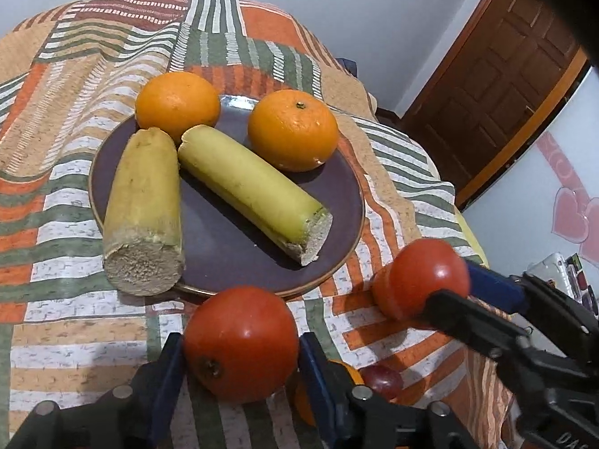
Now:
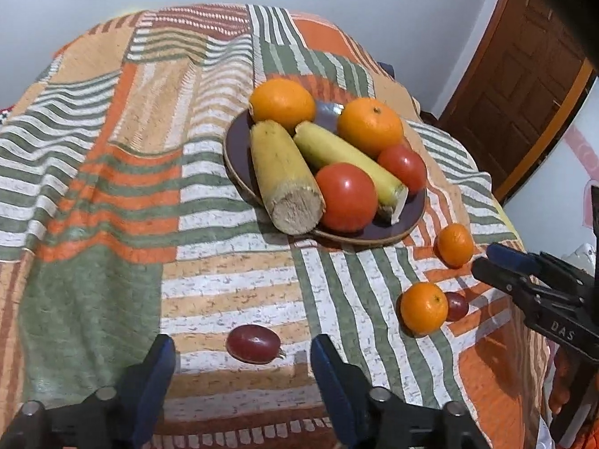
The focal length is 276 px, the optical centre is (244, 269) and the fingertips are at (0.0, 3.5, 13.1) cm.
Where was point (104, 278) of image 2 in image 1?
out of view
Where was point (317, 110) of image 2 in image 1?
[221, 109]
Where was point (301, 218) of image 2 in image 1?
[149, 277]
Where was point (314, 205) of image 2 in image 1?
[168, 260]
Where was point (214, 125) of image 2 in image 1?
[90, 137]
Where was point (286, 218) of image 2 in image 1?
[127, 278]
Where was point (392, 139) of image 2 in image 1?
[320, 144]
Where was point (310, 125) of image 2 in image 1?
[203, 130]
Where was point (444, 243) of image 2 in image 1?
[384, 283]
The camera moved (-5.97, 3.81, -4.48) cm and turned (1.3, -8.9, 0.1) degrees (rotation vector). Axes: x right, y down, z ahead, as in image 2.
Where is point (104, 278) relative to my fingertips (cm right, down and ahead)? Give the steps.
Match in image 1: out of view, so can't triangulate
Depth by eye ≈ 14.6 cm
Right of the camera ≈ -8.2 cm
Down from the camera ≈ 0.5 cm
Offset = (right, down, depth) - fingertips = (-8.2, 0.5, 14.6) - (0.0, 3.5, 13.1) = (-8.2, -3.0, 1.5) cm
Would closing now pinch that exact spot? no
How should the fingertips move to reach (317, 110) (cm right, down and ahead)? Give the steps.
Match in image 1: (221, 109)
Lens distortion: too large to triangulate
Depth by eye ≈ 25.9 cm
Right of the camera ≈ 7.9 cm
Down from the camera ≈ -17.5 cm
Offset = (right, down, depth) - fingertips = (7.9, -17.5, 25.9) - (0.0, 3.5, 13.1) = (7.9, -21.0, 12.8) cm
Would closing now pinch that exact spot? no
